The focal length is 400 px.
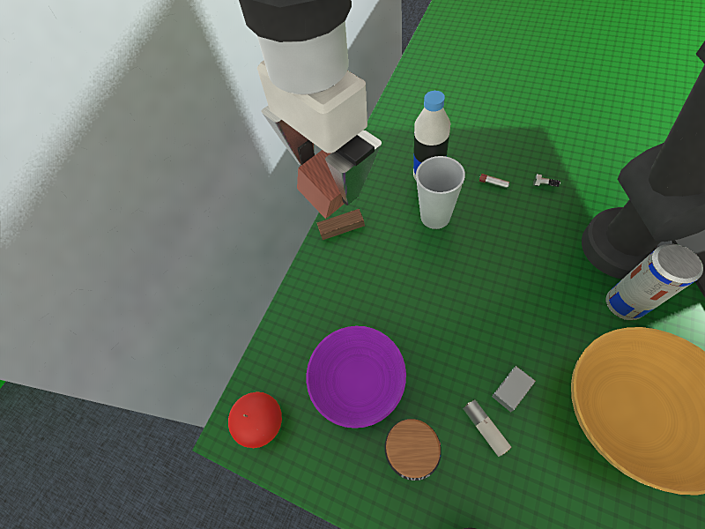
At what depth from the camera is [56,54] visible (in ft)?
1.507

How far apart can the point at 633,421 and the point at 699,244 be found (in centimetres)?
30.1

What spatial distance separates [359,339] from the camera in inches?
22.99

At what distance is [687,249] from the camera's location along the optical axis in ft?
1.550

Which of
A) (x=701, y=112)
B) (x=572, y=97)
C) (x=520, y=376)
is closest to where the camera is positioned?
(x=701, y=112)

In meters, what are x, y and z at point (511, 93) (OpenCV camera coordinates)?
(0.326, -0.349, 0.811)

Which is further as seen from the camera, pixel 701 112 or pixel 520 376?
pixel 520 376

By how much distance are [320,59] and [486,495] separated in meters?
0.519

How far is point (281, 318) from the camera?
639 millimetres

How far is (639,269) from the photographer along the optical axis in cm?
50.3

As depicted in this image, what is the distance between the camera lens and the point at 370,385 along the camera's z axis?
1.869 ft

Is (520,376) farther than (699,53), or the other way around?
(699,53)

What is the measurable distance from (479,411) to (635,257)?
32.4 centimetres

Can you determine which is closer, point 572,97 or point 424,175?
point 424,175

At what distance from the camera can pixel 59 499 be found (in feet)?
4.193

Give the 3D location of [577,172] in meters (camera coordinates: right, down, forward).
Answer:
(0.399, -0.163, 0.703)

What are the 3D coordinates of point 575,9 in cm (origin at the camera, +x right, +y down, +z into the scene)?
(51.4, -58.7, 91.2)

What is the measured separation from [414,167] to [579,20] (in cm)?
57.4

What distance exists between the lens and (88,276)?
58.2 cm

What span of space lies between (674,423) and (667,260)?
0.693ft

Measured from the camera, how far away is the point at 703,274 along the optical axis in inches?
22.87

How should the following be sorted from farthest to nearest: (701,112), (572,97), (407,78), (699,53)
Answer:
(407,78) → (572,97) → (699,53) → (701,112)

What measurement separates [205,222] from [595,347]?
2.281 ft
